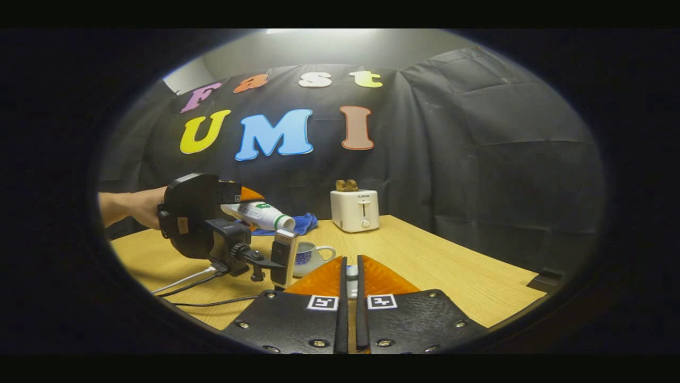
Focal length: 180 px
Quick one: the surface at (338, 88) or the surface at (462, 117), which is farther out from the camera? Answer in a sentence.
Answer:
The surface at (338, 88) is further.
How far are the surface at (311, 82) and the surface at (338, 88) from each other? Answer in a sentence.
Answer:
I get 15.7 cm.
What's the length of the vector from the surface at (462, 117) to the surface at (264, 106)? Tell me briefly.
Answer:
Roughly 88.7 cm in a straight line.
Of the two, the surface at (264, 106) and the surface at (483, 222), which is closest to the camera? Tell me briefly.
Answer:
The surface at (483, 222), it seems.
